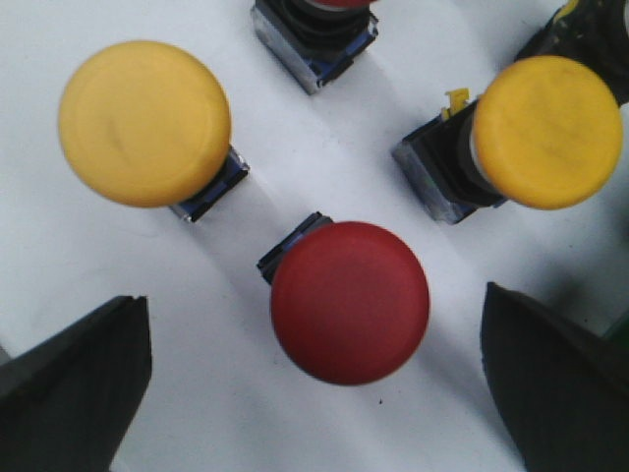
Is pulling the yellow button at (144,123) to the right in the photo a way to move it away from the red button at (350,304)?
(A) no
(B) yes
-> A
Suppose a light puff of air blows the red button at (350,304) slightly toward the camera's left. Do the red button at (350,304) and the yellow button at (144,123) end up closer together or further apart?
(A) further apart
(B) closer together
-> B
